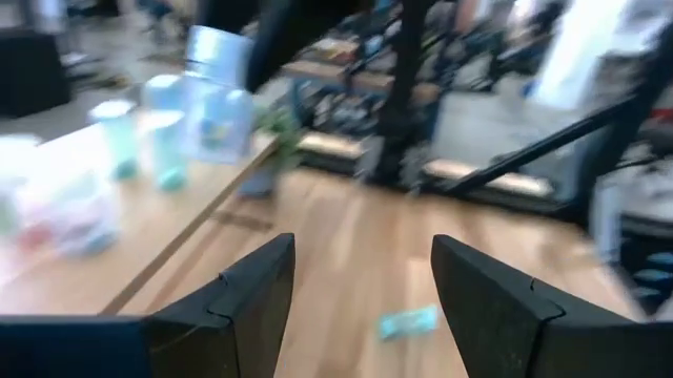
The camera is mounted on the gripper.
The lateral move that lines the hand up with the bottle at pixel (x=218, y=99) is 6.7 centimetres to the left.
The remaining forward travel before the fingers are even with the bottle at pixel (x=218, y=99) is 6.8 centimetres.
